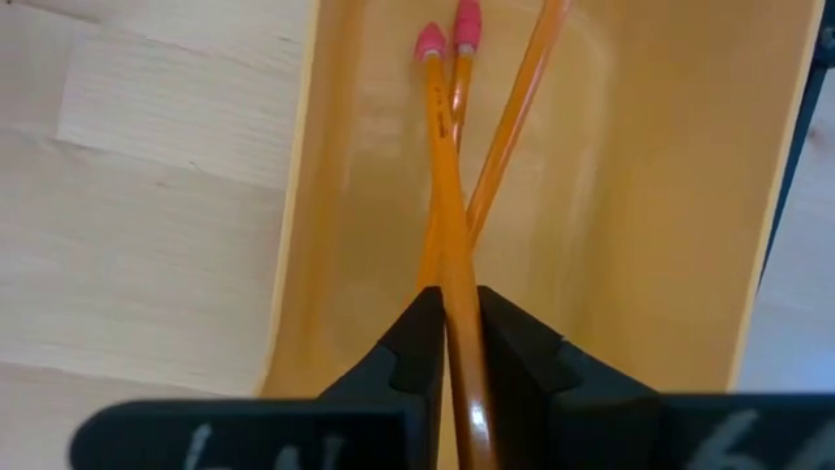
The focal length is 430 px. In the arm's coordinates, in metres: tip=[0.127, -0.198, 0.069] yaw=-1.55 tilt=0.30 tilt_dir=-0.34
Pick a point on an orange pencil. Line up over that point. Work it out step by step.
Orange pencil: pixel (471, 397)
Spot straight below the gripper: (457, 305)
Gap right in the picture ≈ -0.003 m
Gap up in the picture ≈ -0.011 m
Picture right, in the arm's axes = (cos(yaw), sin(yaw)) = (cos(-1.55), sin(-1.55)) = (0.021, -1.000)
Picture up, in the arm's axes = (-sin(yaw), cos(yaw)) = (1.000, 0.021)
Move = gap right × picture right + gap up × picture up = -0.003 × (0.021, -1.000) + (-0.011) × (1.000, 0.021) = (-0.011, 0.003) m
Target = tip + move = (0.127, -0.198) + (-0.011, 0.003) = (0.116, -0.195) m
Length of the move = √((-0.011)² + 0.003²) = 0.011 m
Lined up before moving (within 0.02 m)? 0.011 < 0.02, so yes
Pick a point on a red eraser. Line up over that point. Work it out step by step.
Red eraser: pixel (431, 45)
Spot straight below the gripper: (457, 305)
Gap right in the picture ≈ 0.001 m
Gap up in the picture ≈ 0.087 m
Picture right, in the arm's axes = (cos(yaw), sin(yaw)) = (cos(-1.55), sin(-1.55)) = (0.021, -1.000)
Picture up, in the arm's axes = (-sin(yaw), cos(yaw)) = (1.000, 0.021)
Move = gap right × picture right + gap up × picture up = 0.001 × (0.021, -1.000) + 0.087 × (1.000, 0.021) = (0.087, 0.001) m
Target = tip + move = (0.127, -0.198) + (0.087, 0.001) = (0.214, -0.197) m
Length of the move = √(0.087² + 0.001²) = 0.087 m
Lined up before moving (within 0.02 m)? 0.087 ≥ 0.02, so no
